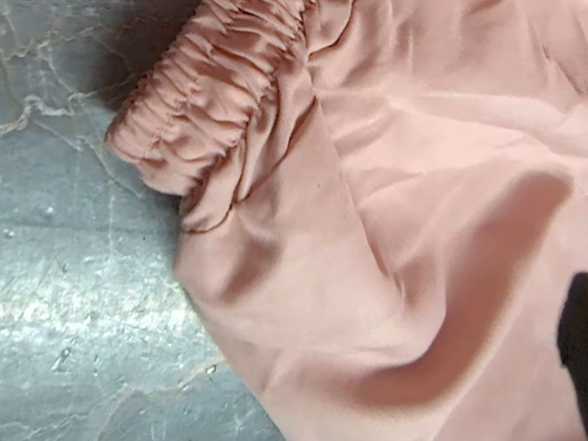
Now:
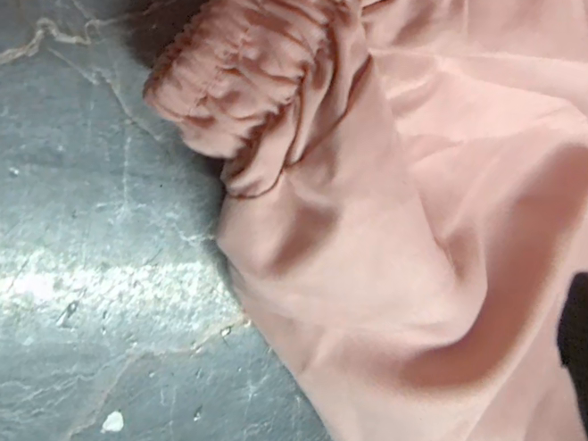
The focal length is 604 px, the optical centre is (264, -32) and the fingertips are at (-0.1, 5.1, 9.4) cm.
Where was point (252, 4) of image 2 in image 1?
[202, 56]
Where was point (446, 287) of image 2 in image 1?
[394, 312]
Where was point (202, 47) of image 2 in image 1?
[153, 96]
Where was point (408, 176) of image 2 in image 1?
[353, 209]
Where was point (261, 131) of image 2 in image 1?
[210, 171]
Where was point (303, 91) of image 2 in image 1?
[248, 134]
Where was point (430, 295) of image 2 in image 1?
[378, 320]
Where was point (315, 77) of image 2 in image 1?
[259, 121]
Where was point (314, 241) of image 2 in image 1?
[261, 271]
